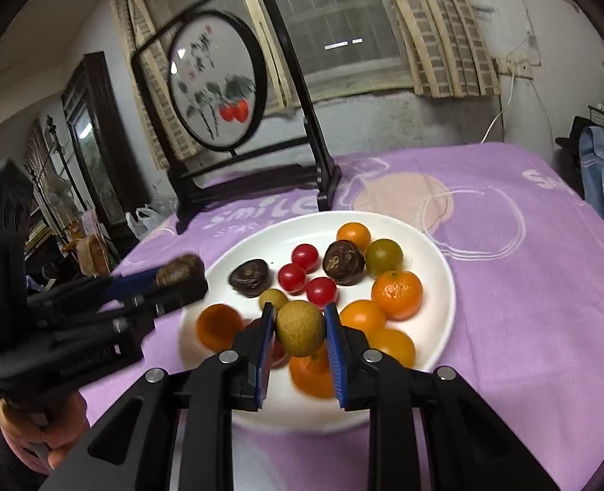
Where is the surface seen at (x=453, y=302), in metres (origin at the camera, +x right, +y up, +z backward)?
(0.110, -0.041, -0.150)

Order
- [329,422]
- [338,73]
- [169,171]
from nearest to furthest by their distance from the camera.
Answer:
[329,422], [169,171], [338,73]

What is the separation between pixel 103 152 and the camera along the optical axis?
1056 millimetres

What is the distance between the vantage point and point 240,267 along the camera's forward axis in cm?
26.7

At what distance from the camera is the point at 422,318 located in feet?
0.572

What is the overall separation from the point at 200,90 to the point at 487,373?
573mm

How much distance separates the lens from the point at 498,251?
19.3cm

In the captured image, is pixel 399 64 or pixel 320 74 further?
pixel 320 74

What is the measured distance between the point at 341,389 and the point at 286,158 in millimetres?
1037

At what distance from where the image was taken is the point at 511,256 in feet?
0.592

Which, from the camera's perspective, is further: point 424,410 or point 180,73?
point 180,73

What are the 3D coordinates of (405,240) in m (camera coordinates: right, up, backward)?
(0.106, 0.006, -0.235)

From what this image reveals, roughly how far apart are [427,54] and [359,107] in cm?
39.2

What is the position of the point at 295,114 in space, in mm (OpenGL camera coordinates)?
(-27, 554, -940)

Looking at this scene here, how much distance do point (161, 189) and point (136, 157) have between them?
30.0 cm

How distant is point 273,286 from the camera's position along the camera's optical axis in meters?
0.266

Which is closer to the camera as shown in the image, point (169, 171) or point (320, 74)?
point (169, 171)

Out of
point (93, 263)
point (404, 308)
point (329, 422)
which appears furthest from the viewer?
point (93, 263)

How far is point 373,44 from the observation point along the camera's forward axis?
702 mm

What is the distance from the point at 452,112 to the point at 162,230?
1.073 m

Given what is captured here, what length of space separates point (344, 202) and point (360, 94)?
708 mm

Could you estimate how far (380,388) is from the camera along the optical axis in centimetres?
6.1

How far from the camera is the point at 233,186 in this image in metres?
0.492
